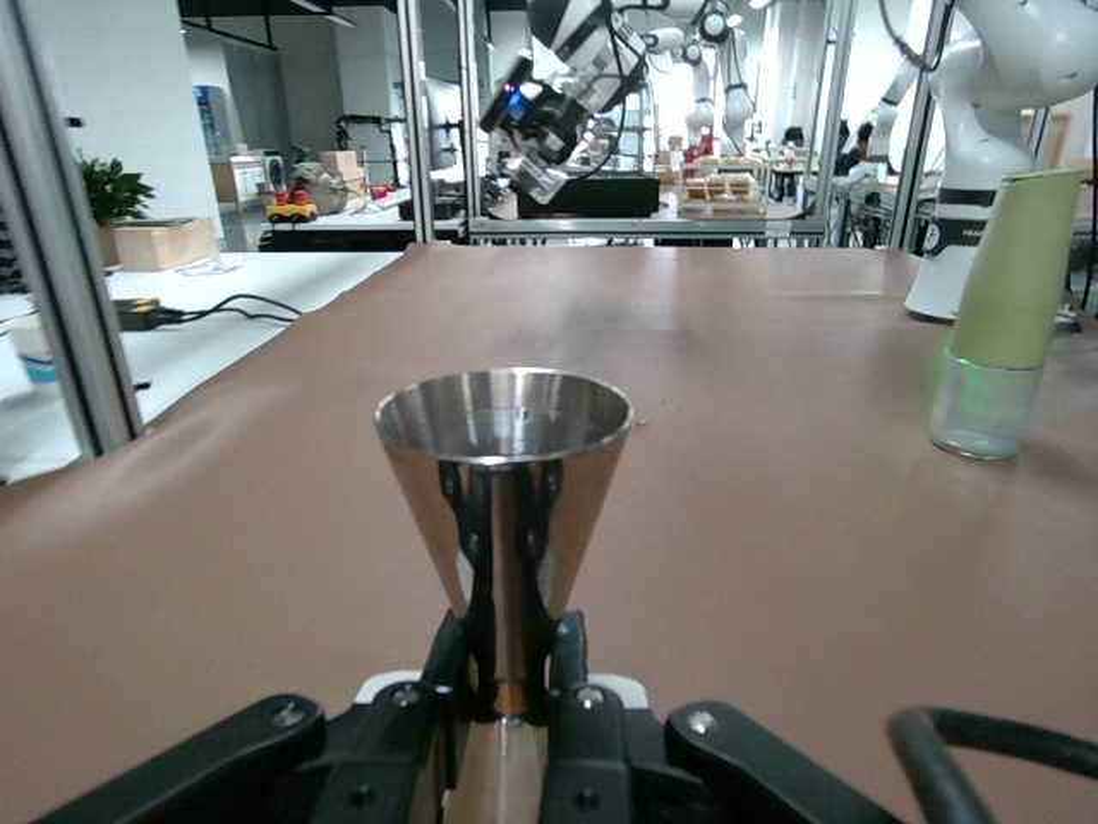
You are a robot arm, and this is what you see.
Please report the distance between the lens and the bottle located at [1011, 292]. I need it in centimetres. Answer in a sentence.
The z-distance from the camera to the bottle located at [1011, 292] is 52.5 centimetres.

